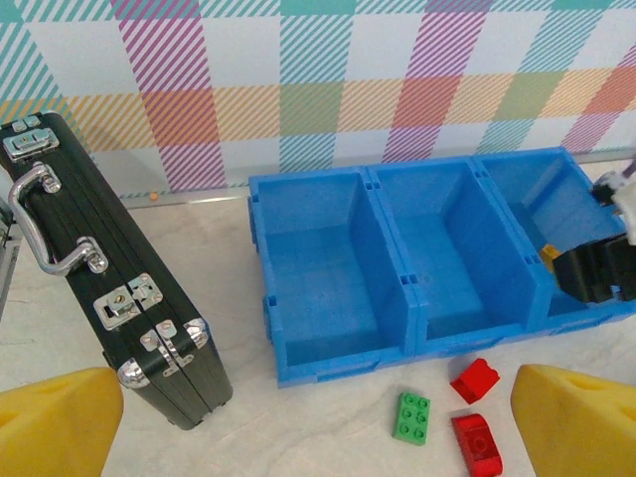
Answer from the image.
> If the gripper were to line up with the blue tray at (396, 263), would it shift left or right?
right
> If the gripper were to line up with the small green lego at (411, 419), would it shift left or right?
right
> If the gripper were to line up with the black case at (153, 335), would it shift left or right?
left
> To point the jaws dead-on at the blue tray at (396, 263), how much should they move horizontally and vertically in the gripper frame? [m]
0.092 m right / 0.140 m down
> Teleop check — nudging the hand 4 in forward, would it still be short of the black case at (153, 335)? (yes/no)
yes
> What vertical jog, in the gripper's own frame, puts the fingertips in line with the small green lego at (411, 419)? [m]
0.293 m down
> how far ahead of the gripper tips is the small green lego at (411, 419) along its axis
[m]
0.229 m
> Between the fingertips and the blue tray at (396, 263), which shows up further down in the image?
the fingertips
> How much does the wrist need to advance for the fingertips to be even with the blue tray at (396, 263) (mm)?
307 mm
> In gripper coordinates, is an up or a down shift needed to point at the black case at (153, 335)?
down
